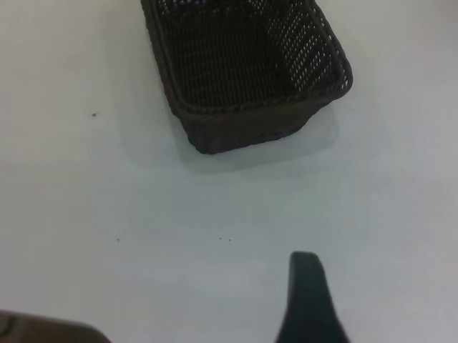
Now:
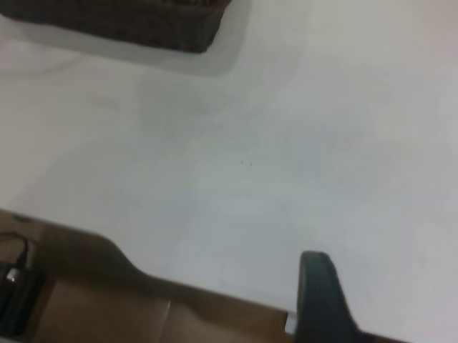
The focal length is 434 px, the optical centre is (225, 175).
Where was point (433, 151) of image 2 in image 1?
[392, 214]
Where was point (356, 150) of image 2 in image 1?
[324, 219]
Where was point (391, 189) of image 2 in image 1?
[361, 252]
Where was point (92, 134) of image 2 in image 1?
[75, 226]
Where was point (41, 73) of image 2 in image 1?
[24, 174]
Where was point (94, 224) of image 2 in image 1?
[79, 314]
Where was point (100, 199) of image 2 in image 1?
[84, 288]
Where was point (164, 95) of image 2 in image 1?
[142, 184]
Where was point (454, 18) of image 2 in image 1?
[392, 100]
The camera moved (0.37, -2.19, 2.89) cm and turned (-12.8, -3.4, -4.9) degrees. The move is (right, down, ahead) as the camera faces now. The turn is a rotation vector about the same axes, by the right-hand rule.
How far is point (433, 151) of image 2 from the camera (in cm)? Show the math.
Same point in image 1: (392, 214)
Lens distortion: small
With the camera's turn undone = (392, 214) rotated by (12.8, 3.4, 4.9) degrees = (423, 132)
Disparity in y = 132 − 151 = -19 px
Pixels from centre = 132 − 175 = -43 px
Depth = (focal length × move down − pixels from centre × move ahead) ÷ disparity = (434 × (-2.19) − (-43) × 2.89) ÷ (-19) = (-950.46 − (-124.27)) ÷ (-19) = -826.19 ÷ (-19) = 43.5 cm
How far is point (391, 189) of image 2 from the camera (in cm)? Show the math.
Same point in image 1: (361, 252)
Lens distortion: small
With the camera's turn undone = (361, 252) rotated by (12.8, 3.4, 4.9) degrees = (384, 167)
Disparity in y = 167 − 189 = -22 px
Pixels from centre = 167 − 175 = -8 px
Depth = (focal length × move down − pixels from centre × move ahead) ÷ disparity = (434 × (-2.19) − (-8) × 2.89) ÷ (-22) = (-950.46 − (-23.12)) ÷ (-22) = -927.34 ÷ (-22) = 42.2 cm
